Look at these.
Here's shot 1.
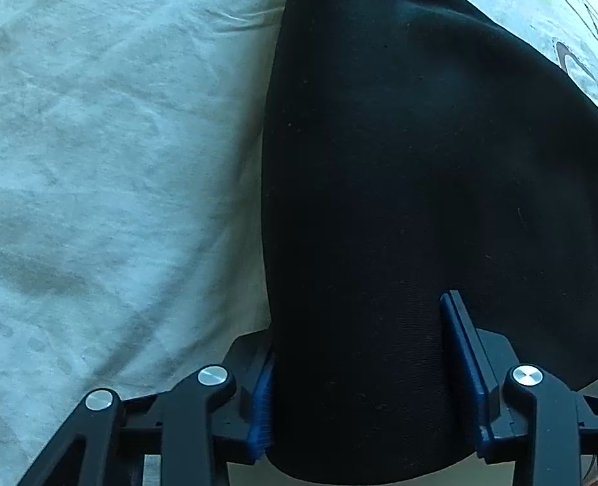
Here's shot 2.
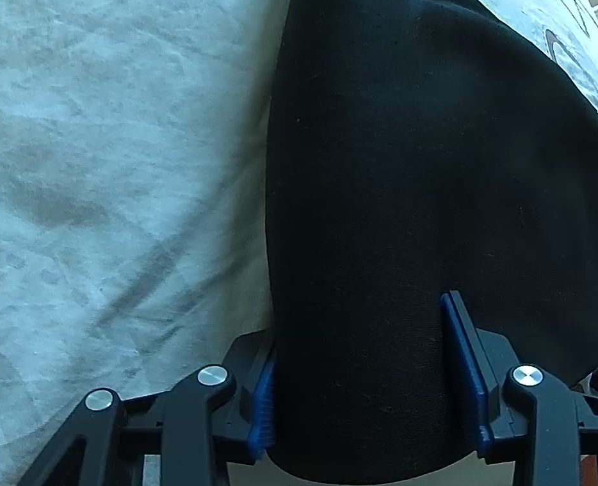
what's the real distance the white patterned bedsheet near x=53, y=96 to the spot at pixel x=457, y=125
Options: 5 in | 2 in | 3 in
5 in

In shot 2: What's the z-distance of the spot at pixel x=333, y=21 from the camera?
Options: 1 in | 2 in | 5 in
5 in

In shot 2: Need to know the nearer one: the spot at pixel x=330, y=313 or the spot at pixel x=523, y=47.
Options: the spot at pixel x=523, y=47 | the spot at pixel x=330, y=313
the spot at pixel x=330, y=313

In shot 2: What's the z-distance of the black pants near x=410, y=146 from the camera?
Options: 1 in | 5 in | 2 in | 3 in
5 in

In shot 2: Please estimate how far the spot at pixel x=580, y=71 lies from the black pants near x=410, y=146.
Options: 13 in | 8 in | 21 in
21 in

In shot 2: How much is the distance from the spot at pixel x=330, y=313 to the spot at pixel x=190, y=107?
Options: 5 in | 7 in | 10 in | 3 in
3 in

